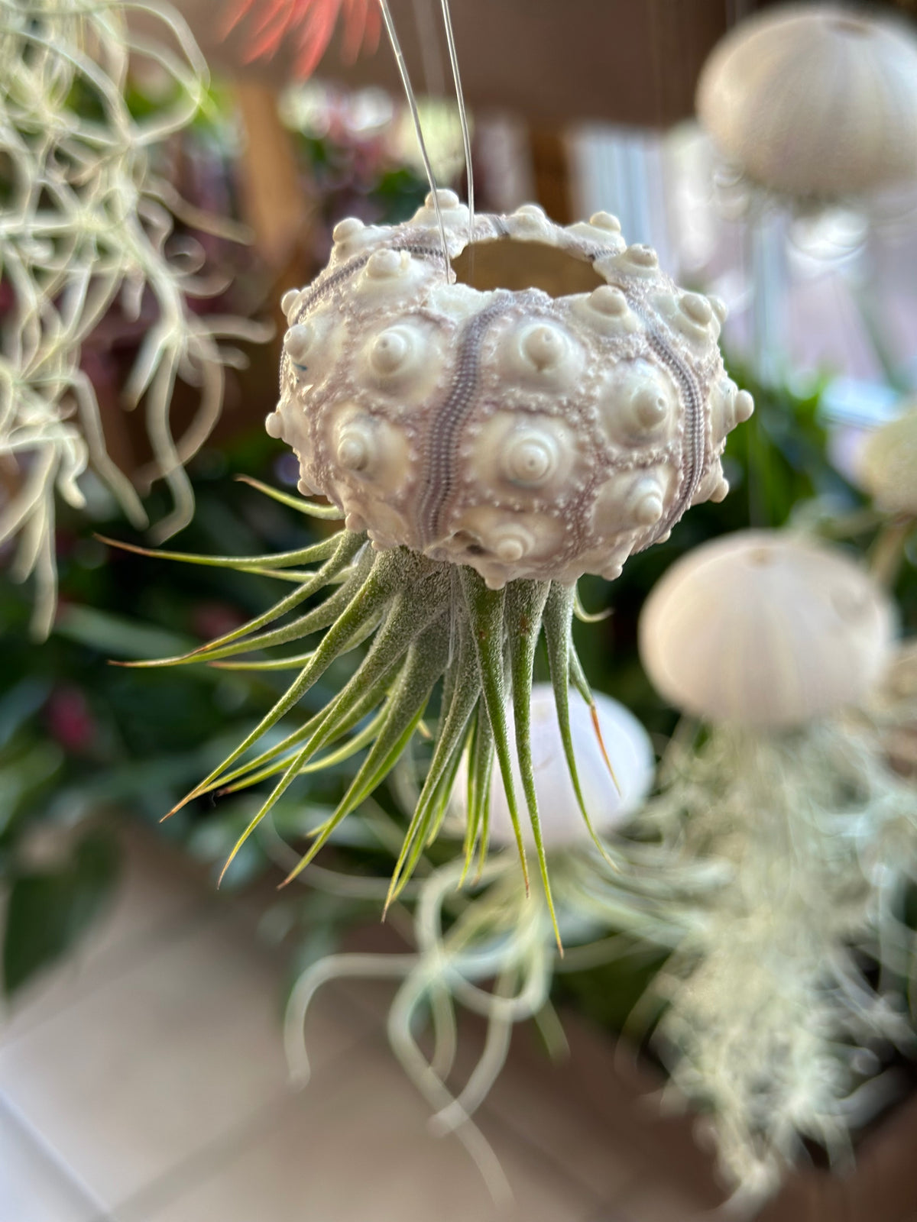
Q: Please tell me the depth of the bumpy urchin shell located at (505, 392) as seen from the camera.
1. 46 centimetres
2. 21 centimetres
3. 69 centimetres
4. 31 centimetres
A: 2
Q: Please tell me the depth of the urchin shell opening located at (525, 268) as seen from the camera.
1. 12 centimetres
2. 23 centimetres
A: 2
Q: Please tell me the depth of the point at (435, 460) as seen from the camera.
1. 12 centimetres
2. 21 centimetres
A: 2
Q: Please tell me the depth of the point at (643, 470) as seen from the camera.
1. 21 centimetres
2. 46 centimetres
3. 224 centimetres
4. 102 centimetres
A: 1
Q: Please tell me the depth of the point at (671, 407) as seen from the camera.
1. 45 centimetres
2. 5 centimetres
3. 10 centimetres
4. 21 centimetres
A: 4
